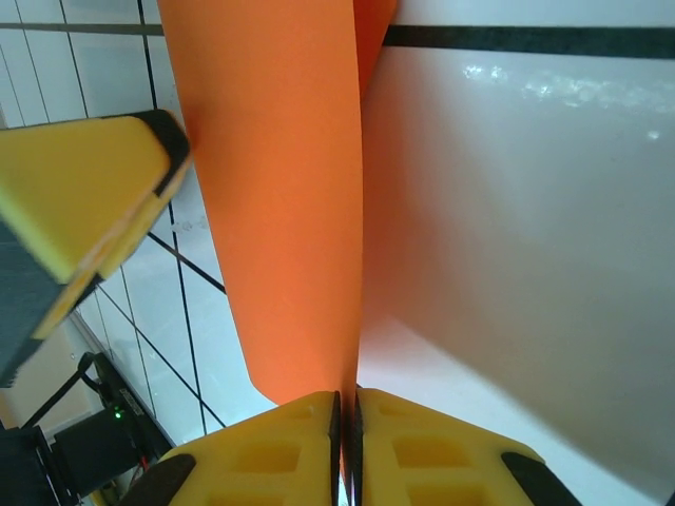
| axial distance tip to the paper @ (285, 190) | 4.8 cm |
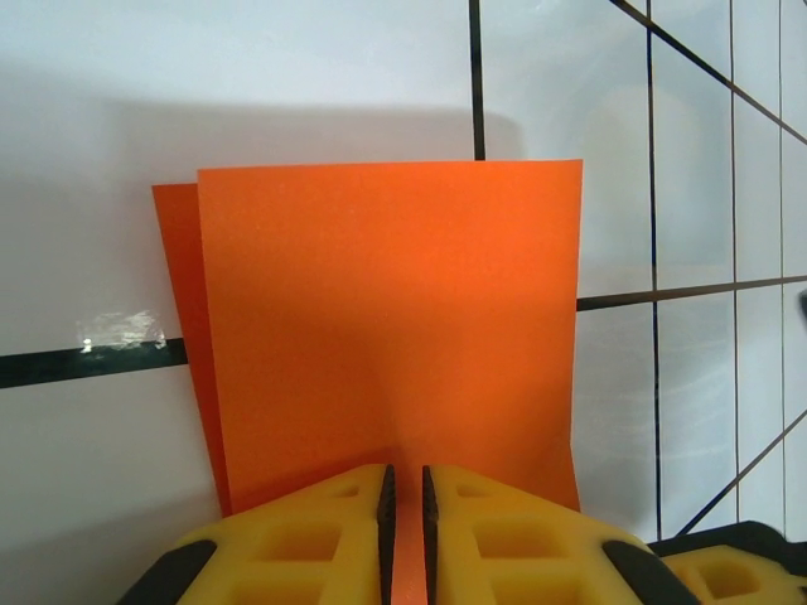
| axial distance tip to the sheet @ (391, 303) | 1.2 cm |
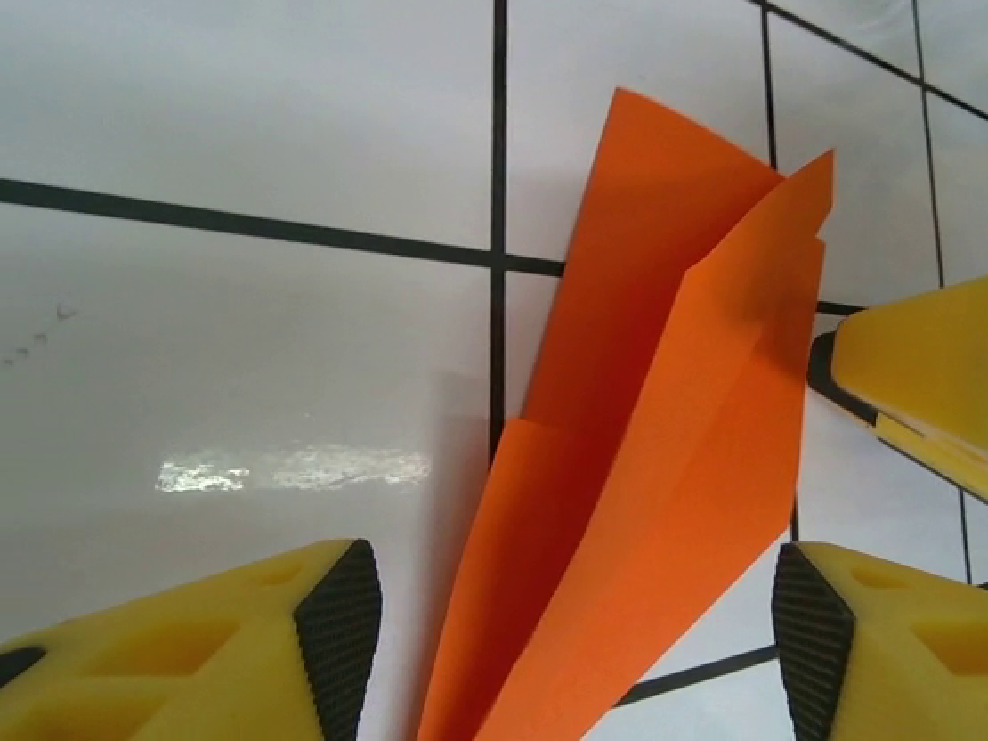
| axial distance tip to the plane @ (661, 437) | 6.4 cm |
